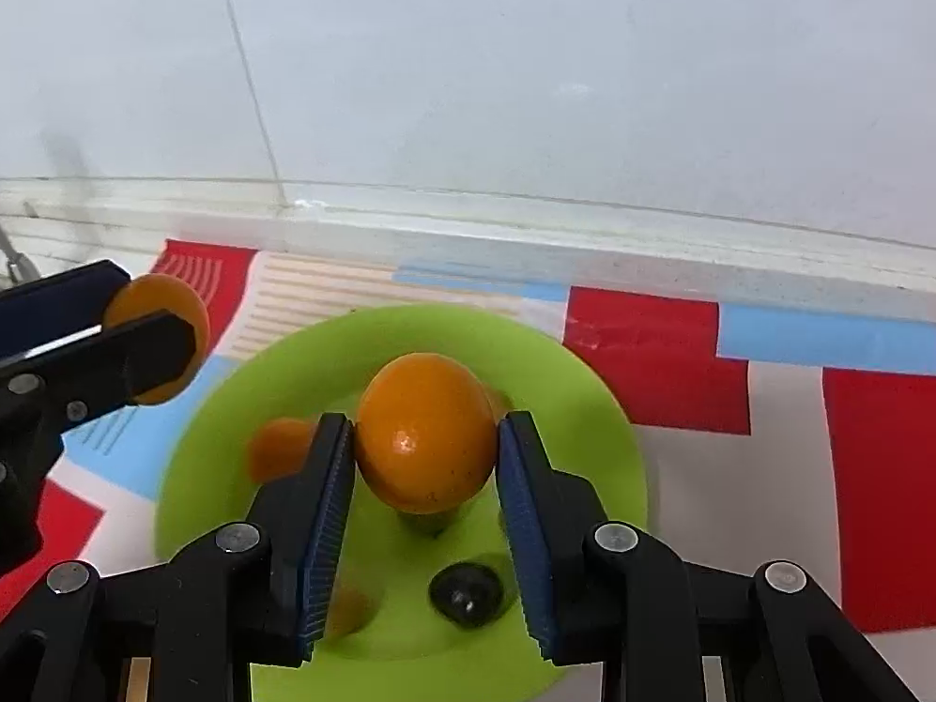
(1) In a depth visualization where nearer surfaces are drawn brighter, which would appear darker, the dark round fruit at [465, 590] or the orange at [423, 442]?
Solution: the dark round fruit
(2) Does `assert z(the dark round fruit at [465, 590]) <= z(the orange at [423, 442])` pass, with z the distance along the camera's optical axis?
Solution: no
